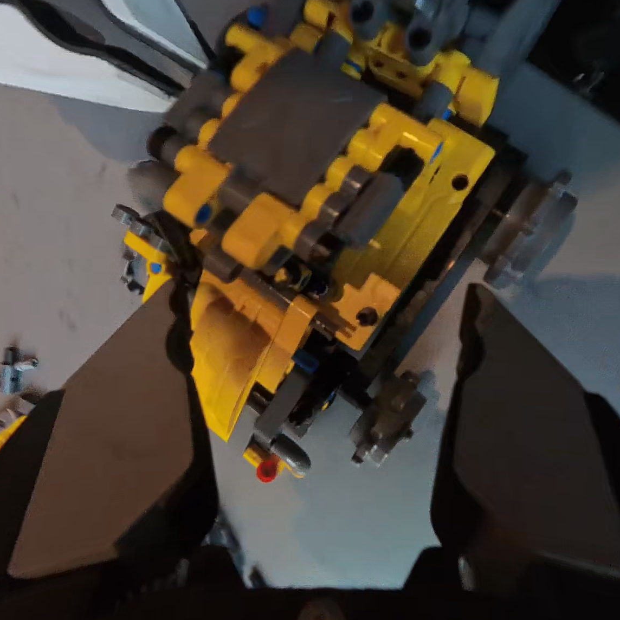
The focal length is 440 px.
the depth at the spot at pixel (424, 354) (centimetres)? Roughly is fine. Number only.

17

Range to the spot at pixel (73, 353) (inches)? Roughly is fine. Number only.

9

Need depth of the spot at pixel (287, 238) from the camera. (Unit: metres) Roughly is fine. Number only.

0.11

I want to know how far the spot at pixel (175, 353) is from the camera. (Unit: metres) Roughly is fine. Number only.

0.10

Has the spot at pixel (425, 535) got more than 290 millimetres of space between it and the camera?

no

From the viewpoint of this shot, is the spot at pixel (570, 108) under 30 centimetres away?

yes

